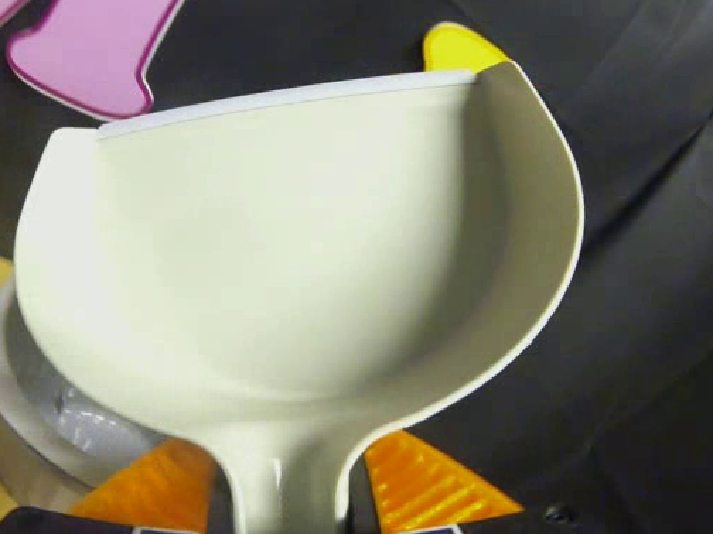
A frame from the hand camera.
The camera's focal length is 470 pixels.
nearer the camera? the dustpan at (289, 264) or the spot at pixel (176, 483)

The spot at pixel (176, 483)

Report the point-to-point distance between the spot at pixel (176, 483) and the dustpan at (289, 264).

Approx. 8.5 centimeters

How far does the camera sit from the spot at pixel (659, 291)?

Approx. 52.2 centimeters

What is the distance between the camera and the spot at pixel (48, 116)?

Approx. 29.5 centimeters

Find the distance between the spot at pixel (137, 281) and the camera.

Approx. 14.7 centimeters

The spot at pixel (661, 300) or the spot at pixel (393, 17): which one is farther away from the camera?

The spot at pixel (661, 300)

In the actual world, the spot at pixel (177, 519) is how far from the spot at pixel (659, 291)?

Approx. 63.5 centimeters

what is distance of the spot at pixel (177, 519) to the camera

Approx. 7.7 centimeters

